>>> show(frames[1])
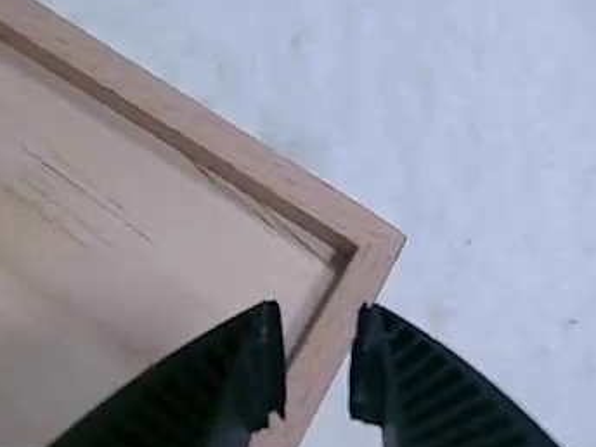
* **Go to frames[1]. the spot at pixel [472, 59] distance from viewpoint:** 218mm
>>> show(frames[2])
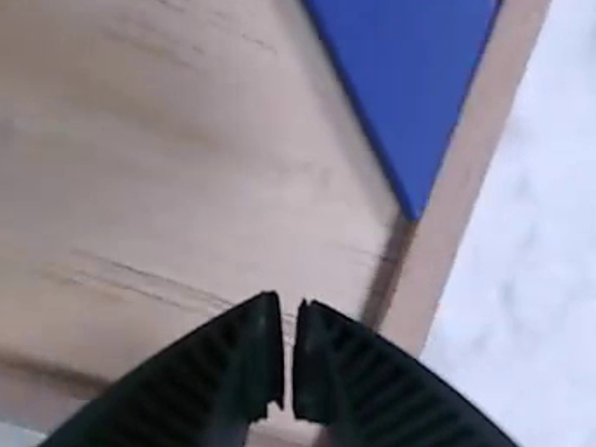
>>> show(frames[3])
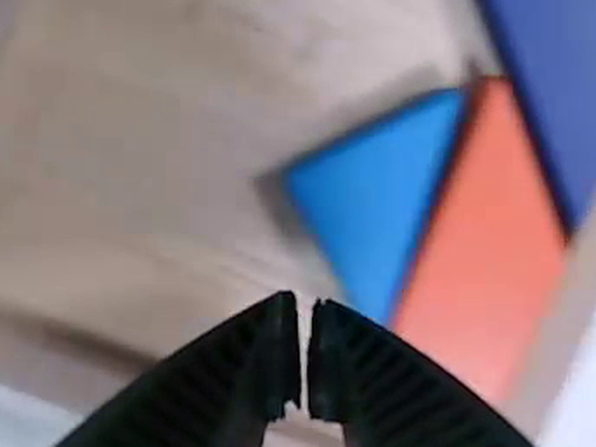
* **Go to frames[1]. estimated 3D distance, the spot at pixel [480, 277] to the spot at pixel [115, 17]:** 113mm
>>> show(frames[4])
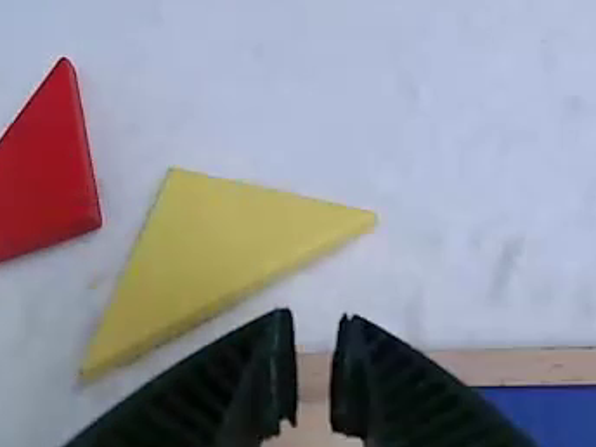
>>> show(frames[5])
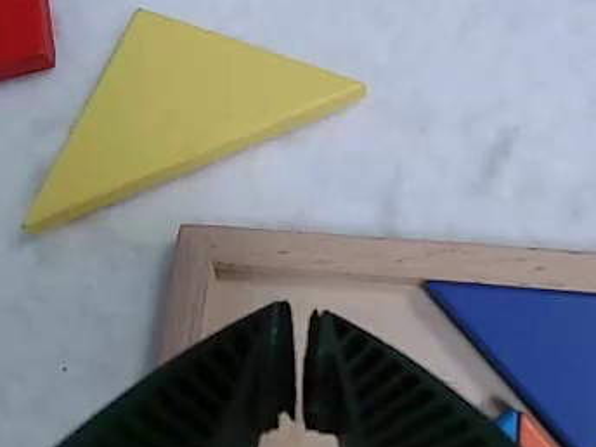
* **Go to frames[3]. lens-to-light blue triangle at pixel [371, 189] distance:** 132mm
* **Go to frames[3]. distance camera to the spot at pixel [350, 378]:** 108mm
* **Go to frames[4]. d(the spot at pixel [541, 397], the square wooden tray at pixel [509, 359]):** 12mm
